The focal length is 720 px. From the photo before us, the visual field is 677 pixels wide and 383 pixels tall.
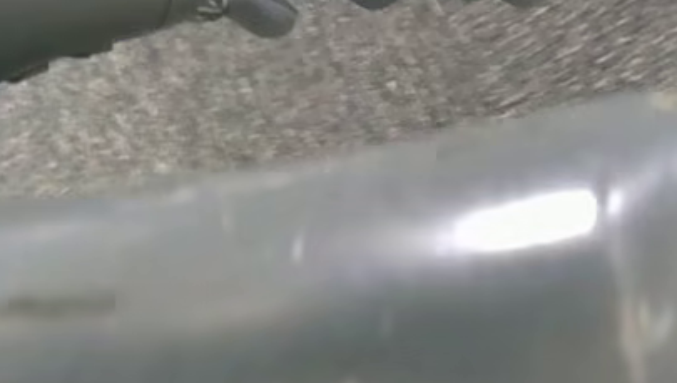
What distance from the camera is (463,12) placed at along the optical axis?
62.7cm

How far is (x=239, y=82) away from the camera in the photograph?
71.4 centimetres

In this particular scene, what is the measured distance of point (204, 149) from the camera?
0.733 m

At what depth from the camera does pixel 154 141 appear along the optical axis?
0.754m

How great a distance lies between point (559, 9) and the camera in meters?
0.594

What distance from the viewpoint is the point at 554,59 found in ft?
1.956

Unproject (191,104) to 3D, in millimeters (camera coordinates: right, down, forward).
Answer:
(-147, -88, 736)

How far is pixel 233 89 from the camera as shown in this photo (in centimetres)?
71.7

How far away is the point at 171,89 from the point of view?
744mm

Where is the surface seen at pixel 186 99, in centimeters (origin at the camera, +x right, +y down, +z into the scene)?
(-15.3, -9.4, 73.8)

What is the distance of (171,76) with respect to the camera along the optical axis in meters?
0.744
